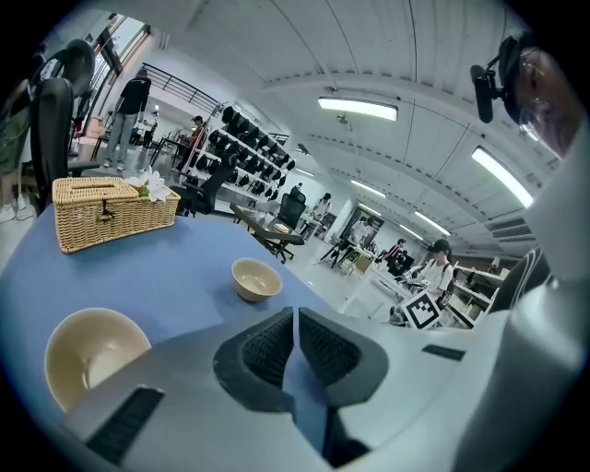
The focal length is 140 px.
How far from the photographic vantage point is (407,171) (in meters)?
2.29

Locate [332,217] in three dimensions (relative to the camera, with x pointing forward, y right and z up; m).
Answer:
(4.776, 1.406, 0.798)

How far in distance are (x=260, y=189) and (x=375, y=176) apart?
328.6cm

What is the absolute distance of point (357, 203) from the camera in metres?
4.74

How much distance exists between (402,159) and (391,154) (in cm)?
26.0

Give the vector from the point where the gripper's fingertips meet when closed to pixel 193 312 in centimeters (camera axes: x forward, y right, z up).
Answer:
(7.6, -17.2, -6.6)

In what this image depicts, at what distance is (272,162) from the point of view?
2.85 metres

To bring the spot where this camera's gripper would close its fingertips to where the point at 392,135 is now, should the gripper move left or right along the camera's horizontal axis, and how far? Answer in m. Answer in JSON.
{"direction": "right", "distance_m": 1.751}

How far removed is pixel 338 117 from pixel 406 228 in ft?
13.71

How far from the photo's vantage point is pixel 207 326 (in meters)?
0.18

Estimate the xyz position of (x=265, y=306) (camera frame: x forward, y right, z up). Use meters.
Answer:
(0.290, -0.059, -0.149)

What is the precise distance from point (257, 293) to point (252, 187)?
3.06 metres

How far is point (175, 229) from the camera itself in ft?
1.11

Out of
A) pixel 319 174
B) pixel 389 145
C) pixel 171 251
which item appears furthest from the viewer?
pixel 319 174

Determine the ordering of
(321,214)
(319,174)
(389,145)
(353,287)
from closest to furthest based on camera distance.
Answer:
(389,145)
(353,287)
(321,214)
(319,174)

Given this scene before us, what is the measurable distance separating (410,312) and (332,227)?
15.460 feet

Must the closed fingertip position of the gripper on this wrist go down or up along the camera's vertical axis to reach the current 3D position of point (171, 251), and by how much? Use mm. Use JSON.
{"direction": "up", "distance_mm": 26}

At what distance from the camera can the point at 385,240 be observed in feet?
14.49

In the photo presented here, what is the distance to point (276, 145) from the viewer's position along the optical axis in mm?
2518

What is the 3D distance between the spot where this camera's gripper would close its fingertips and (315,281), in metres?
2.33

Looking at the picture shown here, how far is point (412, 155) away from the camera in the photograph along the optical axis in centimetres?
189.2

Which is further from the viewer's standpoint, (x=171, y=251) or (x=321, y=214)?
(x=321, y=214)

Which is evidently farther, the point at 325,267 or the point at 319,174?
the point at 319,174

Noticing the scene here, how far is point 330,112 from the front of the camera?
7.051 ft

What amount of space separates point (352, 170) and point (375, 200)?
1.34 m

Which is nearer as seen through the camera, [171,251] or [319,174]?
[171,251]

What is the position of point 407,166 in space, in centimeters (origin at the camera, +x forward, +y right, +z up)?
(227.1, 246.9, 157.2)
